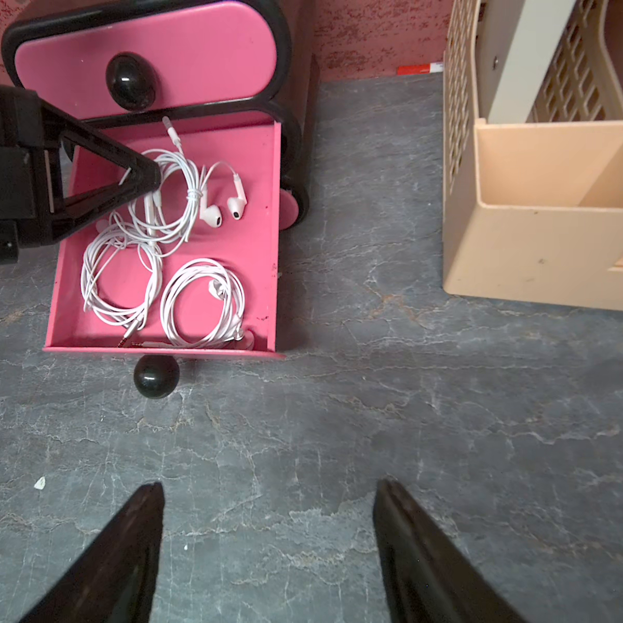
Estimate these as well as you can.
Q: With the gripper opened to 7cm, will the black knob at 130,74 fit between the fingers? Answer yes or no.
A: Yes.
